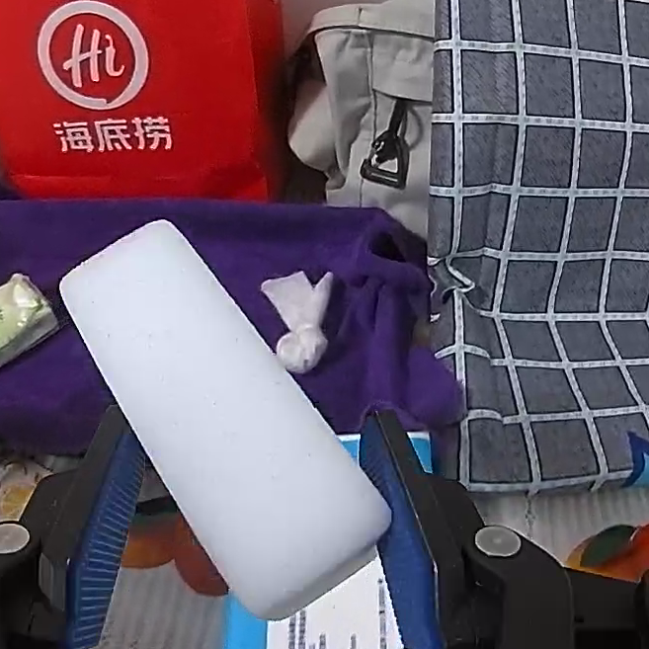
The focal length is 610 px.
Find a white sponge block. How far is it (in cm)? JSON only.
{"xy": [265, 482], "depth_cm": 9.3}
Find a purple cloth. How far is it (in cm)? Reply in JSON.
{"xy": [50, 232], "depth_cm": 47.5}
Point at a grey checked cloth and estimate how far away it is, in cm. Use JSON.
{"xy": [599, 223], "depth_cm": 34.5}
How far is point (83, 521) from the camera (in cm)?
7.7
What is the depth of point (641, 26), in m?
0.309
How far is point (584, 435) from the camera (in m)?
0.289
